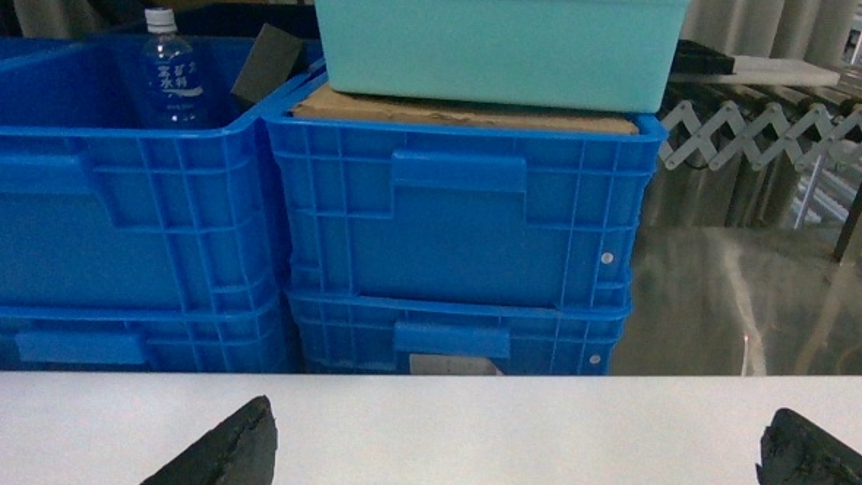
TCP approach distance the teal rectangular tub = 44.4 cm.
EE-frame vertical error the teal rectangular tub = 1.2 cm up.
